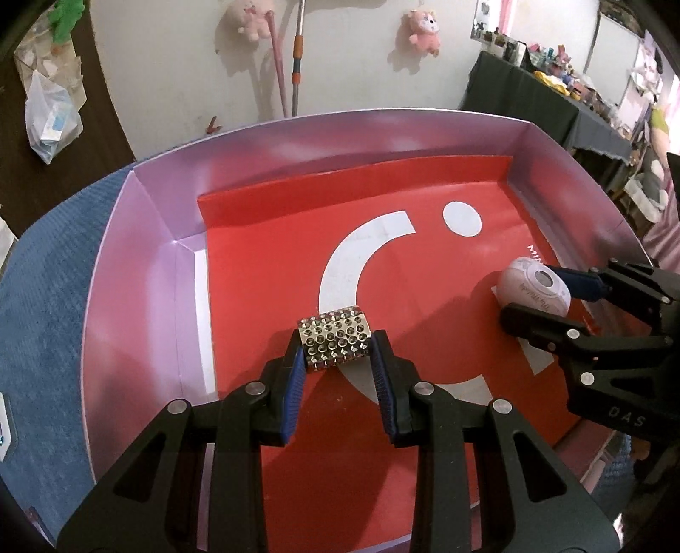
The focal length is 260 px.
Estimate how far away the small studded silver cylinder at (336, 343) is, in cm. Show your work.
Physical span ~ 2.4 cm
Opposite edges: (328, 311), (342, 363)
Span in the image = sqrt((342 - 328)**2 + (363 - 311)**2) = 54 px
Depth = focal length * physical span / span in the image = 260 * 2.4 / 54 = 11.6 cm
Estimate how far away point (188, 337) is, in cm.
12.9
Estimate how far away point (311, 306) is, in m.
0.142
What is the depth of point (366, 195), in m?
0.180
